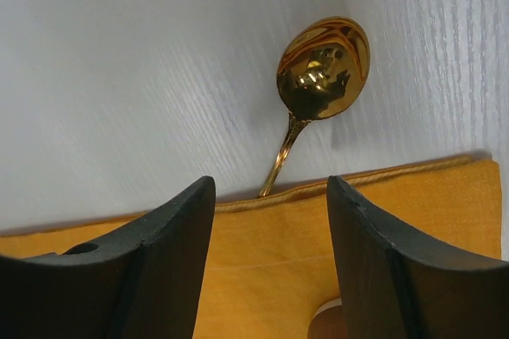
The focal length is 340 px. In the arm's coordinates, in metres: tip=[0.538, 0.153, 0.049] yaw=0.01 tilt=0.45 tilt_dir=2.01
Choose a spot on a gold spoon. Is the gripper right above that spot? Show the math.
Gold spoon: pixel (324, 67)
Going straight down, the gripper lands at: (277, 158)
Gap right in the image ≈ 0.020 m
Gap up in the image ≈ 0.052 m
Image right, in the arm's axes = (cos(yaw), sin(yaw)) = (cos(0.01), sin(0.01)) = (1.000, 0.010)
Image up, in the arm's axes = (-sin(yaw), cos(yaw)) = (-0.010, 1.000)
Move = gap right × image right + gap up × image up = 0.020 × (1.000, 0.010) + 0.052 × (-0.010, 1.000) = (0.019, 0.052) m
Target = tip + move = (0.538, 0.153) + (0.019, 0.052) = (0.557, 0.205) m
Length of the move = √(0.019² + 0.052²) = 0.055 m
Lined up (within 0.02 m)? 0.055 ≥ 0.02, so no
